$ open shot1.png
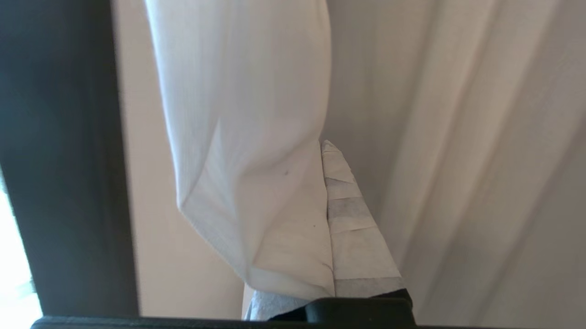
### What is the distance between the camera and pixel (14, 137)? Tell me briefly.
The depth is 28.2 cm.

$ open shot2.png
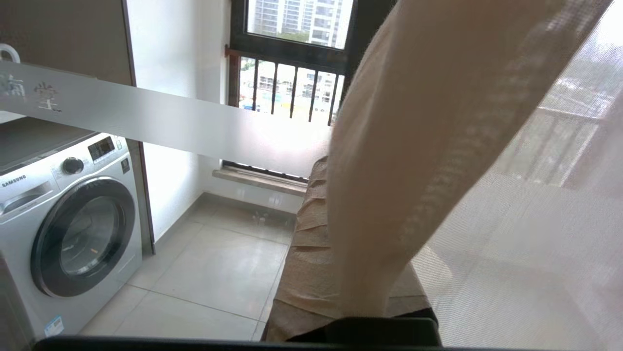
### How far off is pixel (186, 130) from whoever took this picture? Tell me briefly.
40.3 cm or so.

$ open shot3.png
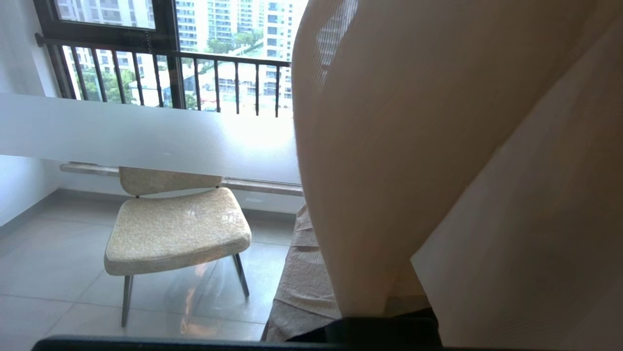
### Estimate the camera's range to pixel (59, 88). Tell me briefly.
I'd estimate 199.9 cm.

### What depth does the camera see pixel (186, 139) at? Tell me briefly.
The depth is 35.6 cm.

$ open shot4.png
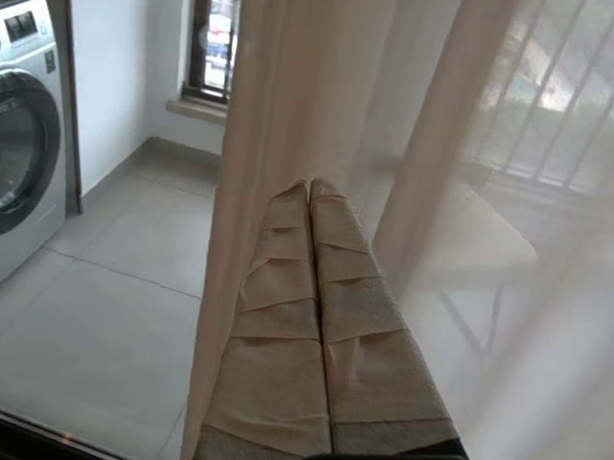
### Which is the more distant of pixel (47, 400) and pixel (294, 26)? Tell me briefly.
Looks like pixel (47, 400).

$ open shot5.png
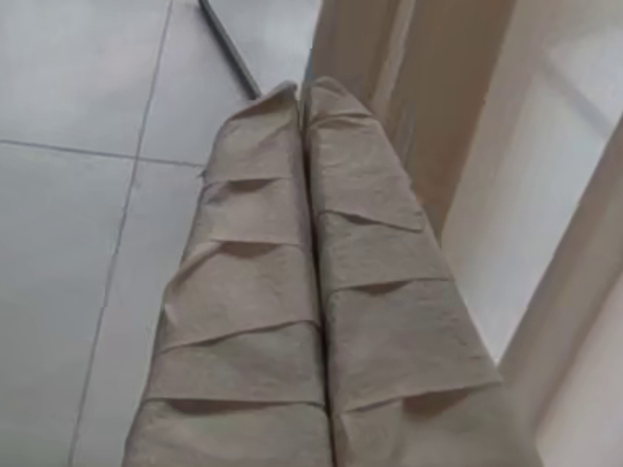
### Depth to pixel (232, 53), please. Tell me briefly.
185.6 cm.

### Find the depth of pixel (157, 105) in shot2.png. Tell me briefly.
40.1 cm or so.

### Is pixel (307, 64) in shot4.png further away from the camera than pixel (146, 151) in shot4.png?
No

